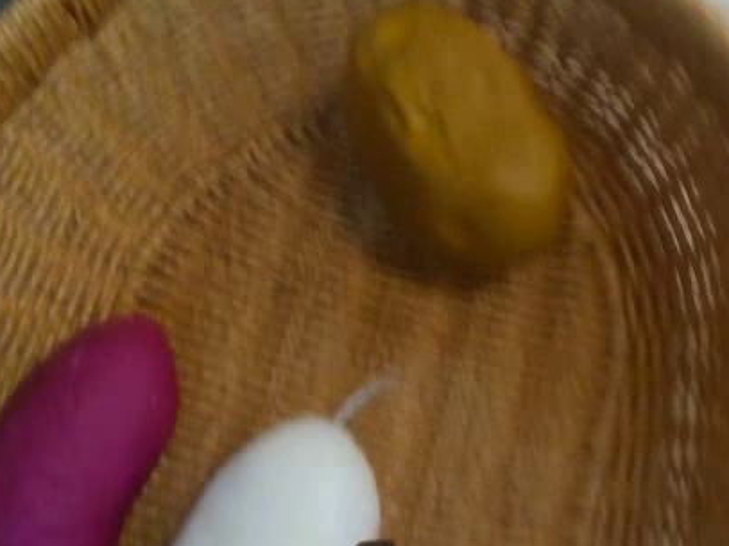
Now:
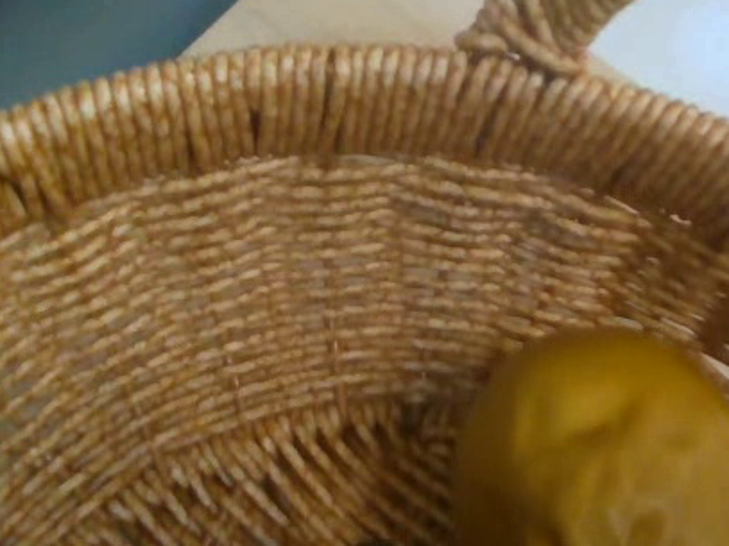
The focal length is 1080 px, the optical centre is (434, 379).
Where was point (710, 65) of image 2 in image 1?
out of view
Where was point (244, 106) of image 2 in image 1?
out of view
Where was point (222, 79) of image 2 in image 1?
out of view
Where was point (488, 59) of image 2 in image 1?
out of view
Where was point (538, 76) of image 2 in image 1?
out of view
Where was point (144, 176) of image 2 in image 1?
out of view
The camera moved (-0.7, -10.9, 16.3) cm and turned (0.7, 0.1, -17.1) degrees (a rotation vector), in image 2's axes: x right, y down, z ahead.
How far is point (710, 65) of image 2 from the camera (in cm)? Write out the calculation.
Same point in image 1: out of view, so can't triangulate
Depth: about 27.8 cm
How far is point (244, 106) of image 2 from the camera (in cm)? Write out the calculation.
Same point in image 1: out of view, so can't triangulate
Depth: about 18.9 cm
